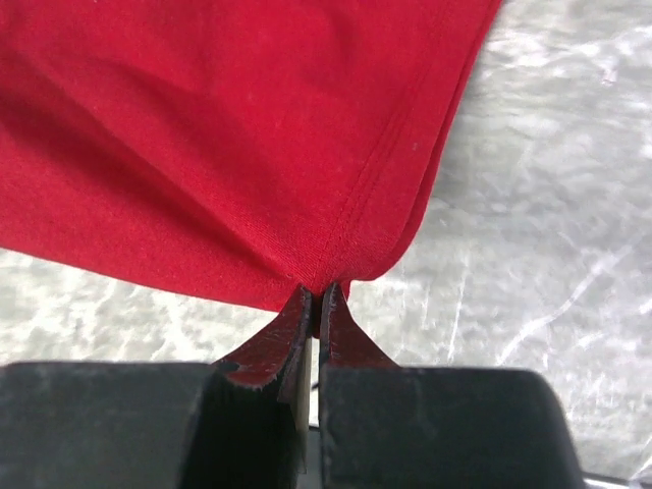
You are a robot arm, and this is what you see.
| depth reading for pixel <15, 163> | 0.233 m. |
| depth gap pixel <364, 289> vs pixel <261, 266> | 0.062 m. |
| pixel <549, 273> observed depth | 0.267 m. |
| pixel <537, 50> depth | 0.230 m. |
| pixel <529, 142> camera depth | 0.245 m. |
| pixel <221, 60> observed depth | 0.234 m. |
